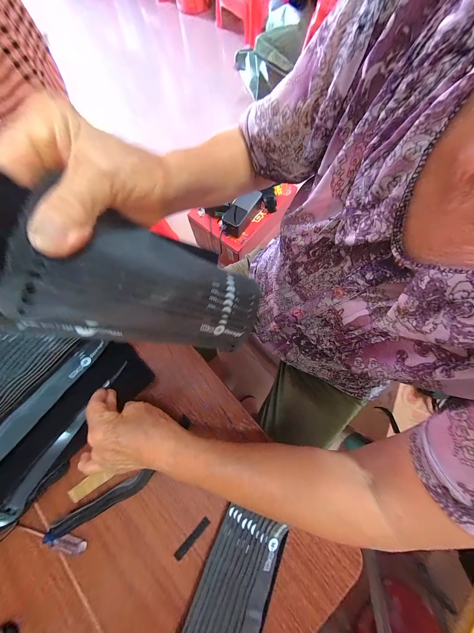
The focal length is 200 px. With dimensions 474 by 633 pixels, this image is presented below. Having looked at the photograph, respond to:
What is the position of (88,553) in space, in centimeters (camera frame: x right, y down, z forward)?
(-18.8, 29.8, 25.2)

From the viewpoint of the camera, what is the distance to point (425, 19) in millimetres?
114

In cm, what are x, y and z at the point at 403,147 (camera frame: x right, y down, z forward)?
(10.6, -10.8, 12.8)

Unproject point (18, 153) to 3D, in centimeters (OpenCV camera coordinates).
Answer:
(-12.0, -9.0, 11.0)

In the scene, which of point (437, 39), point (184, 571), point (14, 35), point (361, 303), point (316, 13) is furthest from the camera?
point (316, 13)

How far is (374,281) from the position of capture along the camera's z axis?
0.590 ft

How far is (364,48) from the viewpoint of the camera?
13.5cm

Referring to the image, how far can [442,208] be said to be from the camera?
0.132 metres

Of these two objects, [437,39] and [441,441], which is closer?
[437,39]

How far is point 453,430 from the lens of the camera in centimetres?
14.4

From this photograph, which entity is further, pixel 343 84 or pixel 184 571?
pixel 184 571

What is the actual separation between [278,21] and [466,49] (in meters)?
1.763

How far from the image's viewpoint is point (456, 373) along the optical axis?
0.141m

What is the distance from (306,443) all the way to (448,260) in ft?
1.125

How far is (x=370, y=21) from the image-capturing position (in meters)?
0.127

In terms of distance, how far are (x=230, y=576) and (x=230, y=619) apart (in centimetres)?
3.5

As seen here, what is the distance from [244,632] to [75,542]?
0.727 feet

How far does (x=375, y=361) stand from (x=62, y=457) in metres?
0.395

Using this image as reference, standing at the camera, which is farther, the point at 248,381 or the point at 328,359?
the point at 248,381

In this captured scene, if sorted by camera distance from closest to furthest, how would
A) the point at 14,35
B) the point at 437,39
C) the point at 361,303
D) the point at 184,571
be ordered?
the point at 437,39 → the point at 361,303 → the point at 184,571 → the point at 14,35

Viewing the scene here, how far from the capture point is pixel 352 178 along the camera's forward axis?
6.86 inches

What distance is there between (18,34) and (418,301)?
780mm

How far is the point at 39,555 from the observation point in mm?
251
